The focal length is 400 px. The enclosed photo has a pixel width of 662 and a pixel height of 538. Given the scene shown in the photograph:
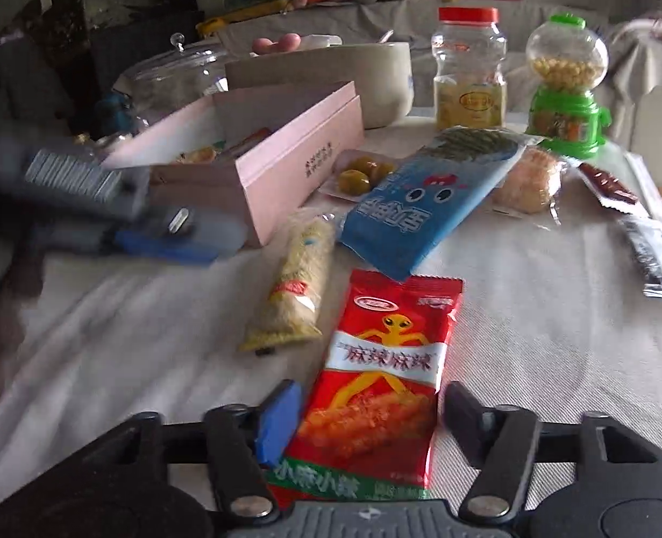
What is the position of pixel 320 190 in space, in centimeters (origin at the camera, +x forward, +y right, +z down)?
(33.5, -0.9, -6.6)

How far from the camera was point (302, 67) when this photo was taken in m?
0.425

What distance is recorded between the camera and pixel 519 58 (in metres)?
1.368

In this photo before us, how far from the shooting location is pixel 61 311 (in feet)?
0.888

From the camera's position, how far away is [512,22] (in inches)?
62.38

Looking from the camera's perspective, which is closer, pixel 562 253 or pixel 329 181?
pixel 562 253

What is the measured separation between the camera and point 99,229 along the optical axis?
0.450 feet

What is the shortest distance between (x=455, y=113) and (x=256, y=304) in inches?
11.91

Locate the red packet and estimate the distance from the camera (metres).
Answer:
(392,382), 0.161 metres

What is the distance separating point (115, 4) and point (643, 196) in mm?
2575

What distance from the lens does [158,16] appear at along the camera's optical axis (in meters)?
1.956

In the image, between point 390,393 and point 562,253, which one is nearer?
point 390,393

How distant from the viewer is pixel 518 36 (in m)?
1.604

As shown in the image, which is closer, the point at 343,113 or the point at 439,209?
the point at 439,209

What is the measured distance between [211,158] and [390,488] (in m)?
0.374

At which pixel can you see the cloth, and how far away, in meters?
(552, 338), 0.180 meters

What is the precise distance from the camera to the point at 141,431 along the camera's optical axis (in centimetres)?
8.2

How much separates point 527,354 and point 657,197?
0.254m

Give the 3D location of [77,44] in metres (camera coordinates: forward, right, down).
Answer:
(1.605, -1.405, -1.235)
